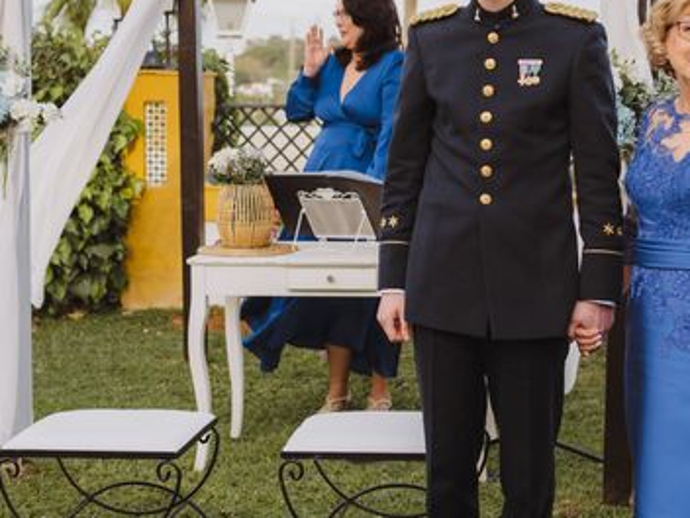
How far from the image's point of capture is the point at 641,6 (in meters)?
5.21

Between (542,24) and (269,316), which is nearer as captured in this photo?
(542,24)

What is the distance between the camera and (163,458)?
3.84 metres

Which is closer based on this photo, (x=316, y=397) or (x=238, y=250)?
(x=238, y=250)

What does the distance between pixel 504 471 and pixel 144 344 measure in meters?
4.97

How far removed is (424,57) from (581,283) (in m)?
0.75

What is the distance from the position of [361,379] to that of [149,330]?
1.96m

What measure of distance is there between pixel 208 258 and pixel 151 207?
3.81 meters

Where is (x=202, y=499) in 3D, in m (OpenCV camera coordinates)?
(-0.58, 0.97, 5.04)

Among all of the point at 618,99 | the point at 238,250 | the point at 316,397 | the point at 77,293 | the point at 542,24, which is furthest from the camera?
the point at 77,293

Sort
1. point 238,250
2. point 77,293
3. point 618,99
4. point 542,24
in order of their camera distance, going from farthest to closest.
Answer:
point 77,293, point 238,250, point 618,99, point 542,24

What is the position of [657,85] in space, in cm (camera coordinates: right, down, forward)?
(113, -62, 439)

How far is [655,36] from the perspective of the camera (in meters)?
3.15

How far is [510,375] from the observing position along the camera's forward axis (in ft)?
10.9

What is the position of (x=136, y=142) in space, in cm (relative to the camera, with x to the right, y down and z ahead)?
(-156, -87, 919)

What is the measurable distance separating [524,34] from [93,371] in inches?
185

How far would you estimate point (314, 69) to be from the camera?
6.08m

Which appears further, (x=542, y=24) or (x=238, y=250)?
(x=238, y=250)

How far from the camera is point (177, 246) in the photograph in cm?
924

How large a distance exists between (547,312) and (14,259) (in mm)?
2849

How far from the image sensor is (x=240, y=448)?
18.8 ft

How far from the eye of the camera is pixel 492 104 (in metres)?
3.23

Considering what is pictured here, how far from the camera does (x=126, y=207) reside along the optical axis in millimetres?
8982
